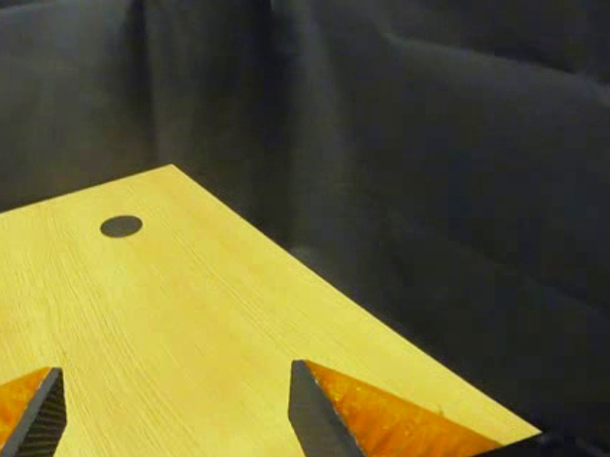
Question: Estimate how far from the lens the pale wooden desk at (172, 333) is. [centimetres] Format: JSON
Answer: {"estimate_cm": 36.9}

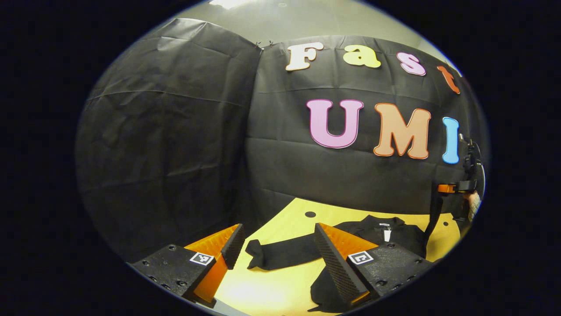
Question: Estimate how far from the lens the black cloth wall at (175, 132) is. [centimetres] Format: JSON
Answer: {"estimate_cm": 43.8}

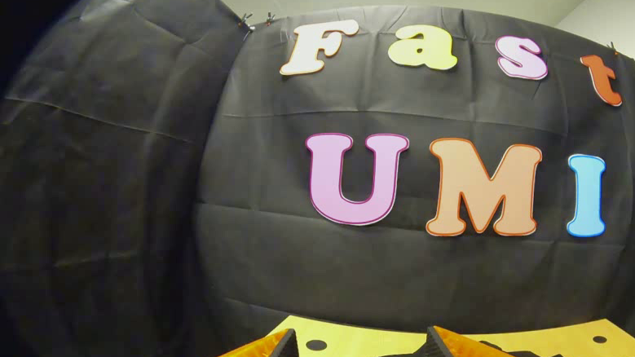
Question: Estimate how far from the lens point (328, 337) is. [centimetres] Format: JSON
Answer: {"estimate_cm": 53.0}

